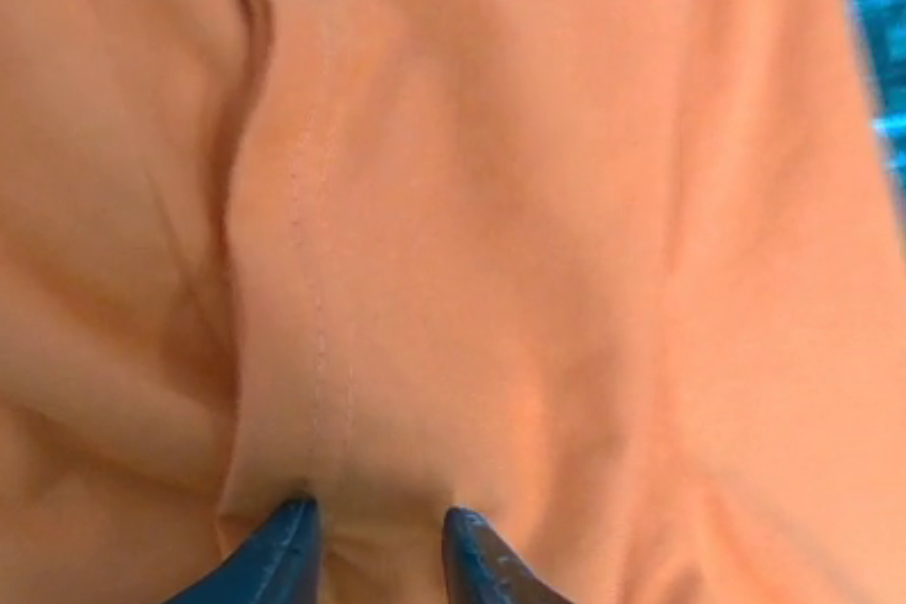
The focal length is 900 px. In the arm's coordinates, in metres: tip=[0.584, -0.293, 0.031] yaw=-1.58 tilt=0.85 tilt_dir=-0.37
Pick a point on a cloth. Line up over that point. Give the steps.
Cloth: pixel (129, 197)
Where the gripper would land: (370, 521)
Error right in the image ≈ -0.039 m
Error up in the image ≈ 0.052 m
Image right, in the arm's axes = (cos(yaw), sin(yaw)) = (cos(-1.58), sin(-1.58)) = (-0.009, -1.000)
Image up, in the arm's axes = (-sin(yaw), cos(yaw)) = (1.000, -0.009)
Move = error right × image right + error up × image up = -0.039 × (-0.009, -1.000) + 0.052 × (1.000, -0.009) = (0.052, 0.039) m
Goal = tip + move = (0.584, -0.293) + (0.052, 0.039) = (0.636, -0.254) m
Distance to move = √(0.052² + 0.039²) = 0.065 m
Lined up before moving (within 0.02 m)? 0.065 ≥ 0.02, so no
